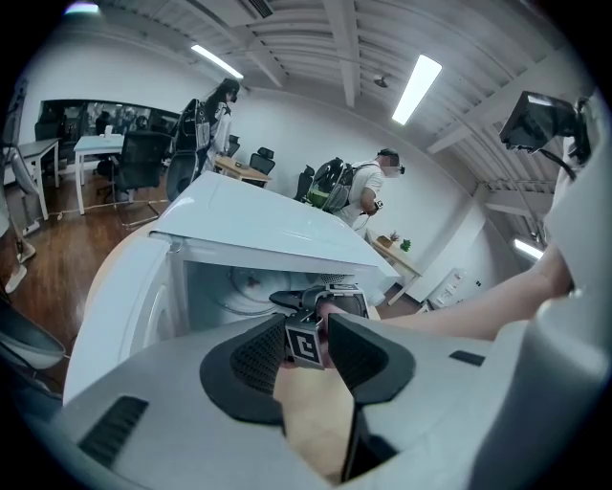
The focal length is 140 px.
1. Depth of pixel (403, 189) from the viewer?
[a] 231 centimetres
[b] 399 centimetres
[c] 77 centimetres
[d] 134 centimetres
[a]
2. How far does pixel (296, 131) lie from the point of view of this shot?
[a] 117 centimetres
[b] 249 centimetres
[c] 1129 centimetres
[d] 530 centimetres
[b]
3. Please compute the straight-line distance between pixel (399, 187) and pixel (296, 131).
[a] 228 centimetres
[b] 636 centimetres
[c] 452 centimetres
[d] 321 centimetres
[a]
